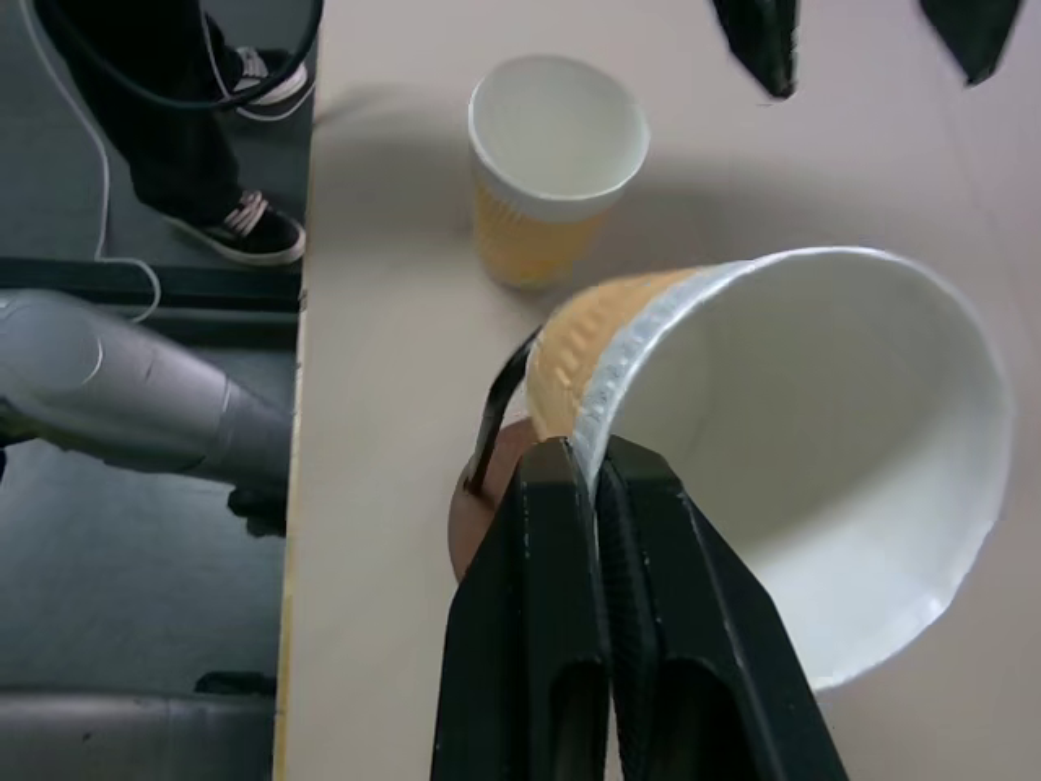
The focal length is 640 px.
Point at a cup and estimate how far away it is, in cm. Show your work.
Location: (558, 130)
Opposite edges: (558, 57), (558, 277)
Apparent span = 277 - 57 = 220 px
Actual span ≈ 9.6 cm
Depth = focal length · actual span / apparent span = 640 · 9.6 / 220 = 27.9 cm
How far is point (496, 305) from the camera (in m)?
0.325
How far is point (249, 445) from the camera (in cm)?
52.2
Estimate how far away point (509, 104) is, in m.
0.277
